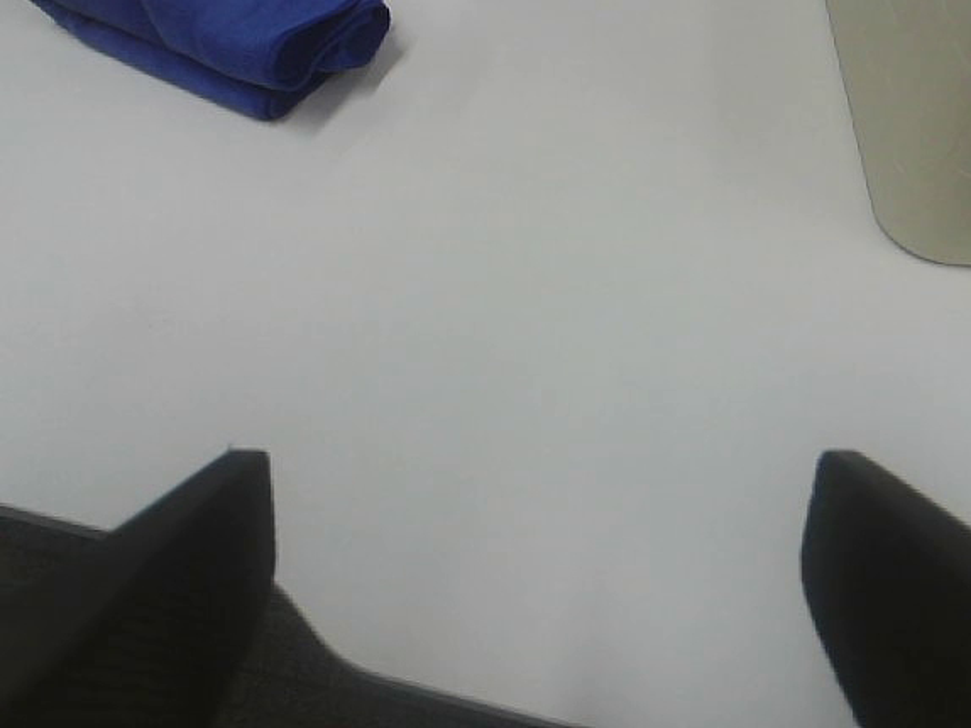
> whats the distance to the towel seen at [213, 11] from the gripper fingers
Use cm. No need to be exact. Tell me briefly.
Roughly 41 centimeters.
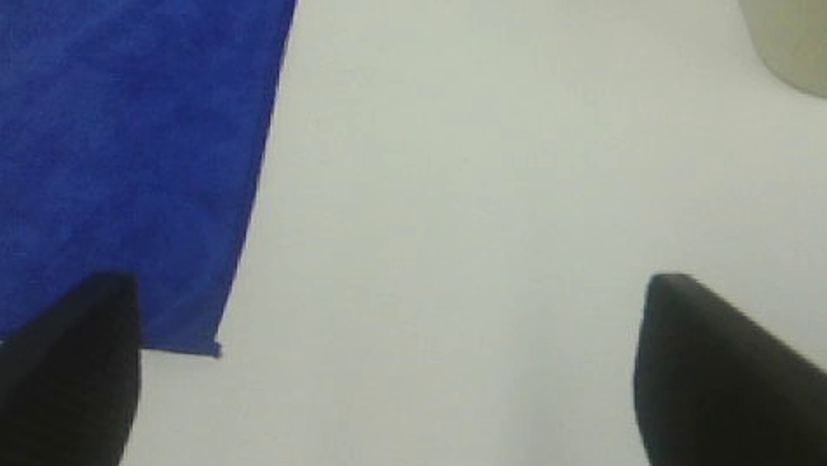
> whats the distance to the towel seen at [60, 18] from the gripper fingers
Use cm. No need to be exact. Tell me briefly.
Roughly 35 centimeters.
